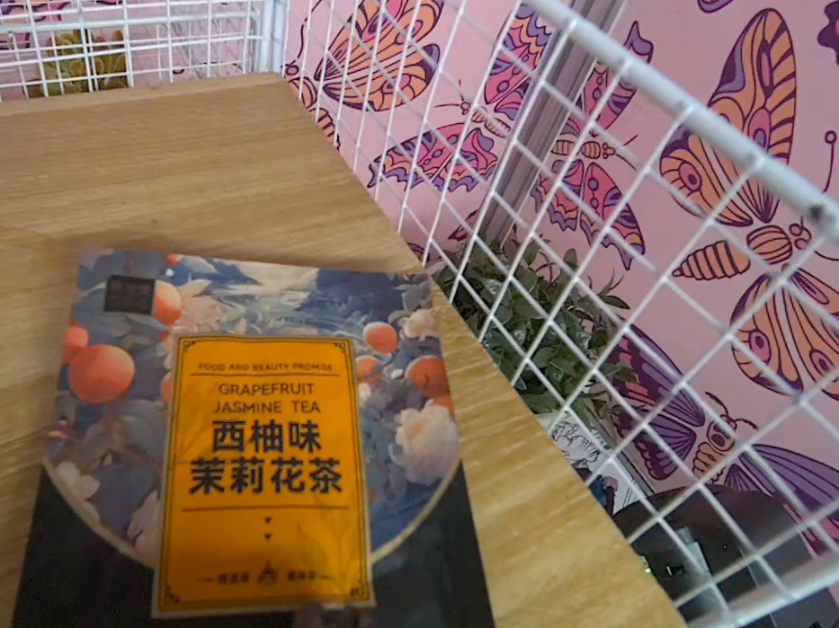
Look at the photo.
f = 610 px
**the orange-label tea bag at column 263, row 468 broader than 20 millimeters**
Yep

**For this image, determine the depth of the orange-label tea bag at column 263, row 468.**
4.1 inches

